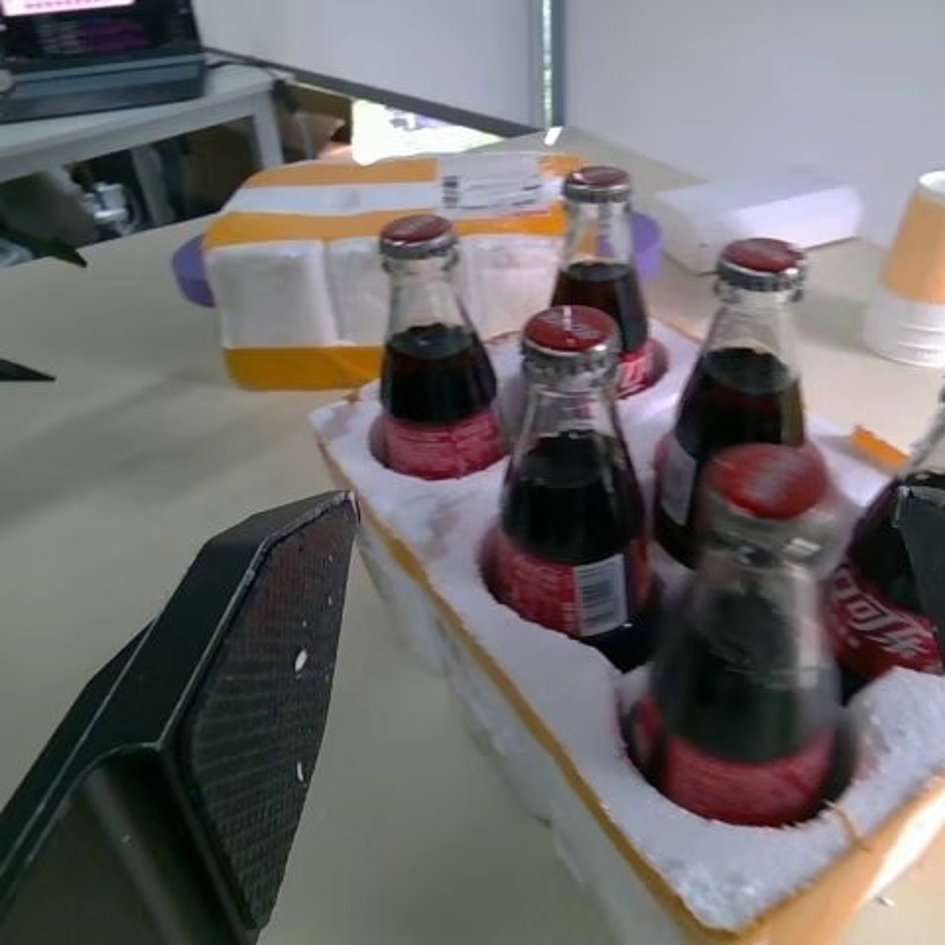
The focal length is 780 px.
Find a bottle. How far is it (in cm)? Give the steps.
Location: (741, 398)
Opposite edges: (686, 388), (804, 426)
Size in pixels = √((804 − 686)² + (426 − 388)²) = 124 px
Actual size ≈ 4.3 cm
Distance from the camera = focal length × actual size / size in pixels = 780 × 4.3 / 124 = 27.0 cm
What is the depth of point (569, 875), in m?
0.270
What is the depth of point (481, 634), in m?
0.240
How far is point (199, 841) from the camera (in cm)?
6.1
